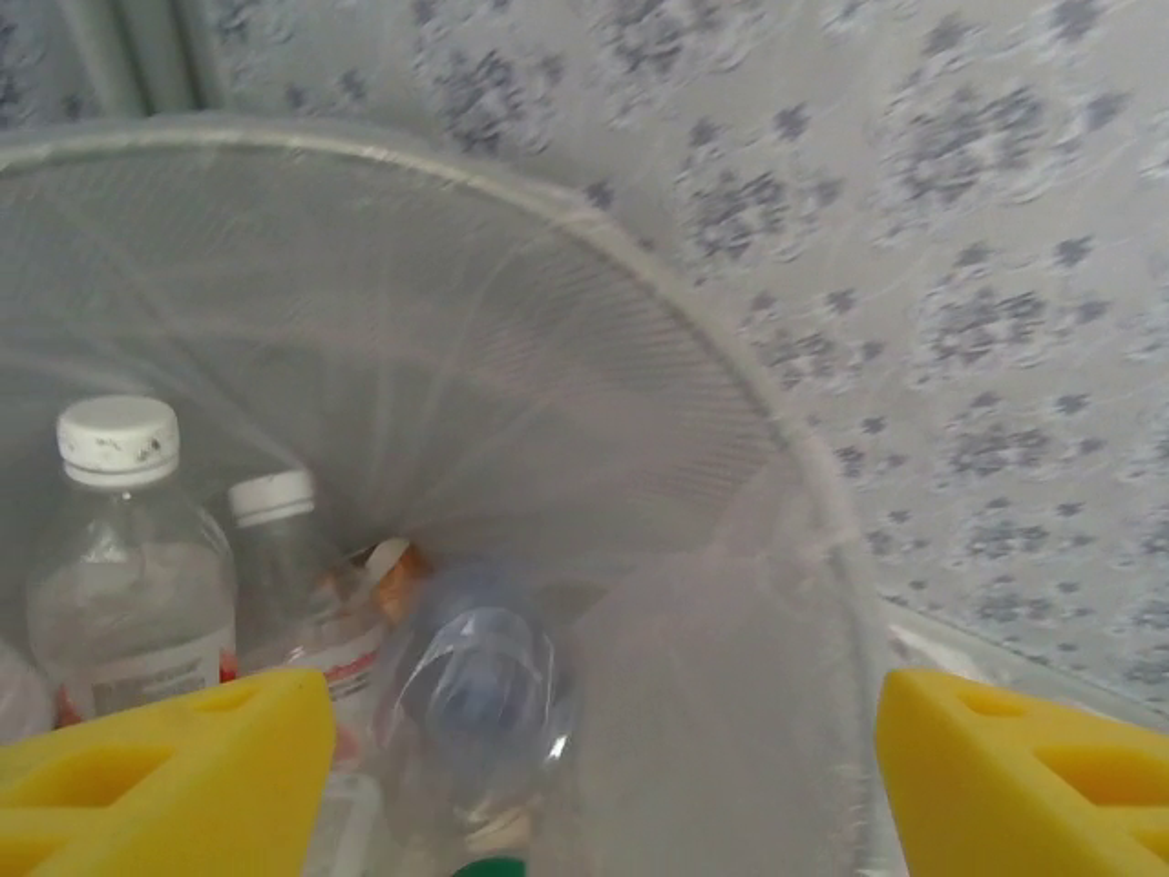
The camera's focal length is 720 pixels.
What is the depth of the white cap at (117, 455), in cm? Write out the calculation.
Actual size ≈ 2.9 cm
Edges: (117, 397), (117, 488)
Apparent size = 488 − 397 = 91 px
Depth = focal length × actual size ÷ apparent size = 720 × 2.9 ÷ 91 = 22.9 cm
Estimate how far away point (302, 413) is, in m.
0.291
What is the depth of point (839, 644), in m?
0.160
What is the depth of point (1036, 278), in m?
0.279
